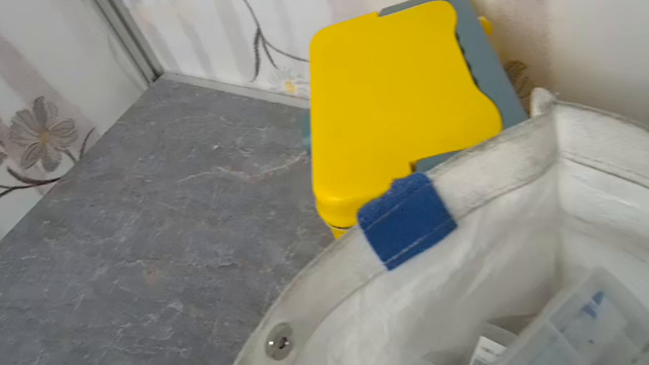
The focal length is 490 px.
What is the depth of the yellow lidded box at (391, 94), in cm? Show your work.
Physical size ≈ 17.0 cm
Edge pixels: (311, 145), (490, 33)
Size in the image = √((490 − 311)² + (145 − 33)²) = 211 px
Depth = focal length × physical size ÷ size in the image = 490 × 17.0 ÷ 211 = 39.5 cm
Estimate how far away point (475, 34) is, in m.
0.403
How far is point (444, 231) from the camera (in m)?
0.232
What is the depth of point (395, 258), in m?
0.231
